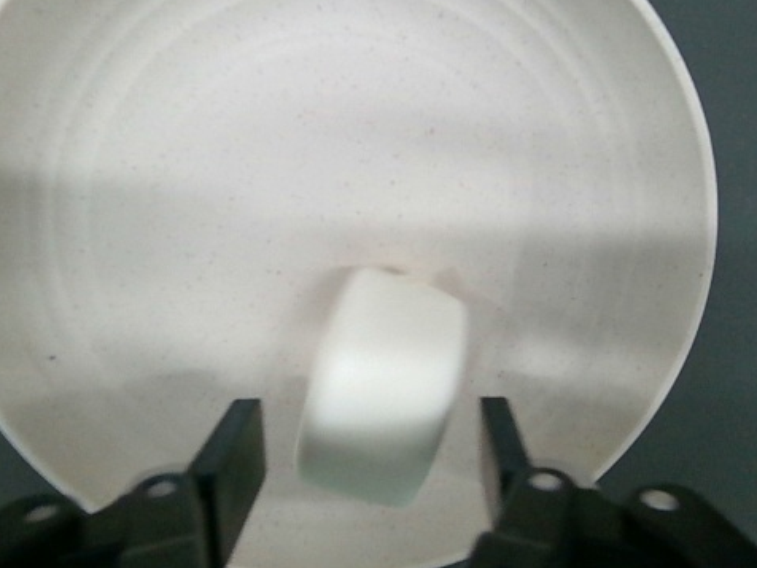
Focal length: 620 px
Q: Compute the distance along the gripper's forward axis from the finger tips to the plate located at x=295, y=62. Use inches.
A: The plate located at x=295, y=62 is 0.6 in ahead.
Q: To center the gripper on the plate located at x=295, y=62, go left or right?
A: The answer is left.
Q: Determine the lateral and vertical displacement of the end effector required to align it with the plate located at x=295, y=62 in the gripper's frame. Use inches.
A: It's 0.9 in to the left and 4.1 in up in the gripper's frame.
